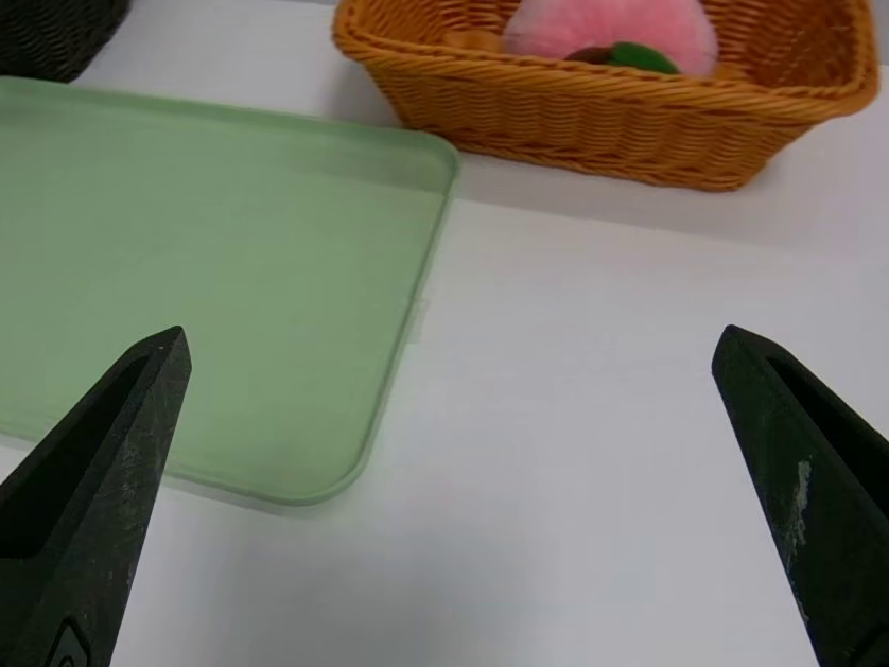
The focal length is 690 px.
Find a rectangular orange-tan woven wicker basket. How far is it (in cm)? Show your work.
Pixel: (608, 121)
Edges: (382, 91), (876, 91)
Size in pixels = 876 − 382 = 494 px
Physical size ≈ 25.9 cm
Distance from the camera = focal length × physical size ÷ size in pixels = 690 × 25.9 ÷ 494 = 36.2 cm
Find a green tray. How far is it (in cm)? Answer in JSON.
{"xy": [80, 218], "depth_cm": 43.3}
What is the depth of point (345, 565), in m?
0.308
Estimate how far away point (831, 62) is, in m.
0.373
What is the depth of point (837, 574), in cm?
8.3
